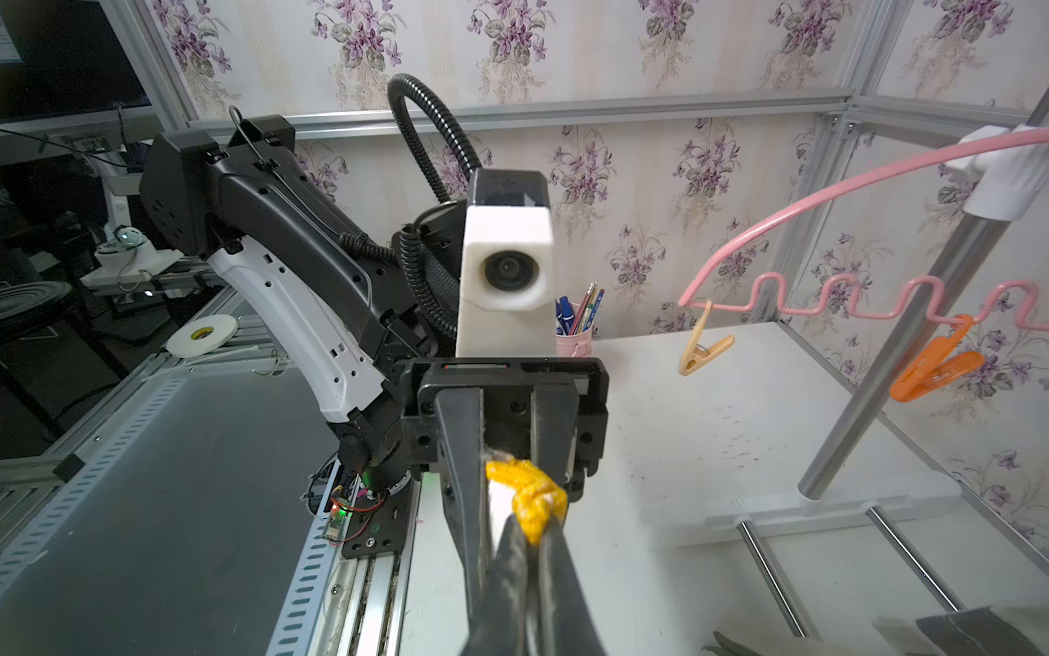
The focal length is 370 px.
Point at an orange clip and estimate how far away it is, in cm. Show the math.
Position in the image: (930, 372)
Edges: (924, 349), (954, 380)
Apparent span = √((954 - 924)² + (380 - 349)²) = 43 px
Actual span ≈ 3.3 cm
Depth = focal length × actual span / apparent span = 370 × 3.3 / 43 = 28.4 cm
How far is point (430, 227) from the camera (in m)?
0.238
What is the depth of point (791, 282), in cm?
77.1
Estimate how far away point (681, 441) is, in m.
0.551
